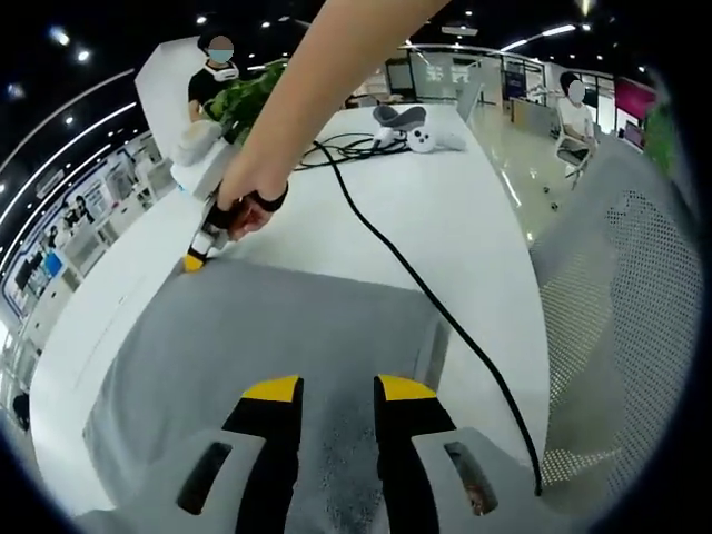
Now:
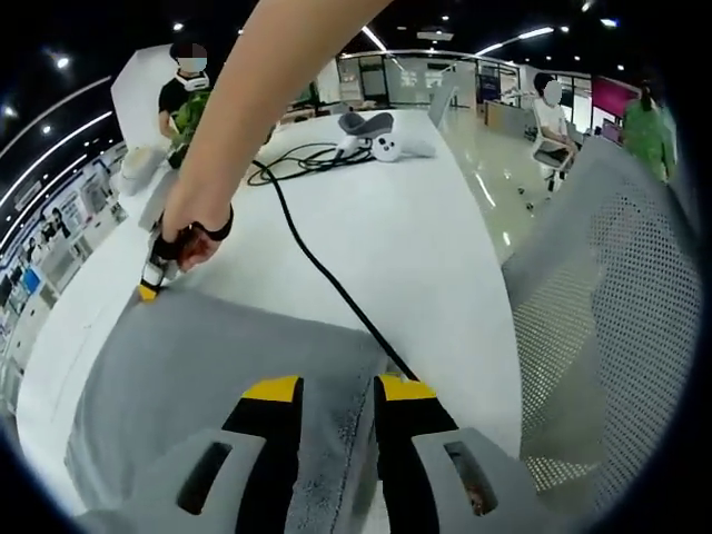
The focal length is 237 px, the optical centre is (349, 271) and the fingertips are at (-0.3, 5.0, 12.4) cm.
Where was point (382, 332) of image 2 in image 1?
[434, 294]
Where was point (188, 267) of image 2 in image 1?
[240, 236]
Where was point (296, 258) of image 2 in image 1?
[345, 233]
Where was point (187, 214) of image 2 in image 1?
[248, 182]
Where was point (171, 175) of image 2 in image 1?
[230, 148]
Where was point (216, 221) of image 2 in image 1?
[275, 191]
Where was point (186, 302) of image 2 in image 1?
[234, 270]
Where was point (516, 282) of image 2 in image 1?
[539, 267]
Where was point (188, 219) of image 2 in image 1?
[248, 188]
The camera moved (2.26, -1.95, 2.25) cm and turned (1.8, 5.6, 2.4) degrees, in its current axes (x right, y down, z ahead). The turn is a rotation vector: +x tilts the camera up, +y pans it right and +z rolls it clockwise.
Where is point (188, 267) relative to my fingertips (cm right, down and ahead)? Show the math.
Match in image 1: (240, 236)
Lens distortion: too large to triangulate
Depth: about 22.3 cm
Right of the camera: about -18.2 cm
Down from the camera: about -0.4 cm
Offset = (right, down, depth) - fingertips = (-18.2, -0.4, 22.3) - (-0.3, 5.0, 12.4) = (-17.9, -5.4, 9.9) cm
Between the fingers? no
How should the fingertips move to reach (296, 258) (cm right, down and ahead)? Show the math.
Match in image 1: (345, 233)
Lens distortion: small
With the camera's turn undone = (345, 233) rotated by (-1.8, -5.6, -2.4) degrees = (320, 241)
Disparity in x = 320 - 296 = 24 px
Pixels from centre = 320 - 349 = -29 px
Depth = (focal length * move right - pixels from centre * move ahead) / disparity = (237 * 2.26 - (-29) * 2.25) / 24 = (535.62 - (-65.25)) / 24 = 600.87 / 24 = 25.0 cm
Right of the camera = (x - centre x) * depth / focal length = (296 - 349) * 25.0 / 237 = -5.6 cm
Down from the camera = (y - centre y) * depth / focal length = (258 - 271) * 25.0 / 237 = -1.4 cm
Offset = (right, down, depth) - fingertips = (-5.6, -1.4, 25.0) - (-0.3, 5.0, 12.4) = (-5.3, -6.4, 12.6) cm
Between the fingers? no
